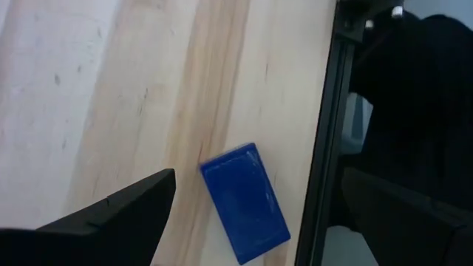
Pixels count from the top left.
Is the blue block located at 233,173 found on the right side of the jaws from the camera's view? No.
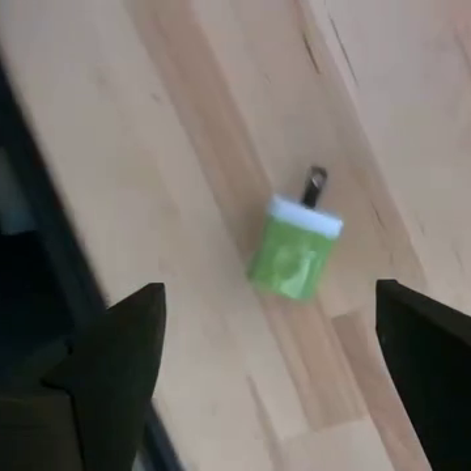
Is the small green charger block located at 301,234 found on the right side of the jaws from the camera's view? Yes.
